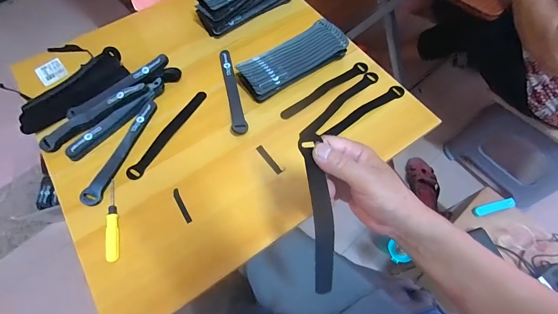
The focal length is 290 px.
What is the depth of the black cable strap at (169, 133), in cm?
50.5
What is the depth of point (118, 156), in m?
0.48
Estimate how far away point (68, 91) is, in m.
0.51
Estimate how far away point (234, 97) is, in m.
0.53
